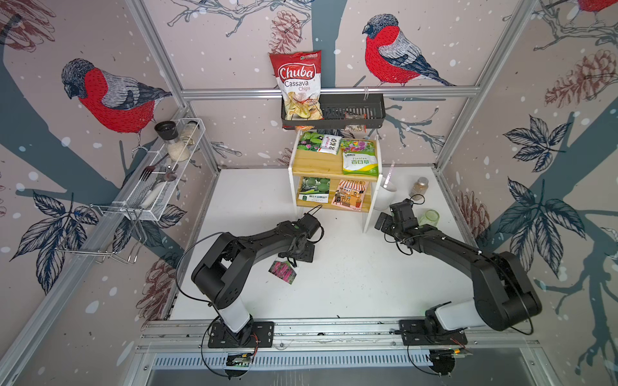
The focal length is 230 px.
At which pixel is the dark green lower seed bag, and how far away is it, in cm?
(316, 190), 93.0 cm
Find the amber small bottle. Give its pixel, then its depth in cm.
(419, 188), 103.5 cm
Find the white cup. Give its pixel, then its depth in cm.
(391, 187), 102.8 cm
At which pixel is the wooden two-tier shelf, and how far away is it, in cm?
(331, 173), 75.5 cm
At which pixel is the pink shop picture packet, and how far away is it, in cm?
(351, 194), 91.2 cm
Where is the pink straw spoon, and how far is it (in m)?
(387, 180), 1.035 m
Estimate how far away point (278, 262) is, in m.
0.904
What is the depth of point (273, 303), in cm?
82.7
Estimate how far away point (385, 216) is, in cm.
86.3
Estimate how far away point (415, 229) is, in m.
0.676
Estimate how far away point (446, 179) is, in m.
1.229
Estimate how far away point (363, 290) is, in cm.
84.0
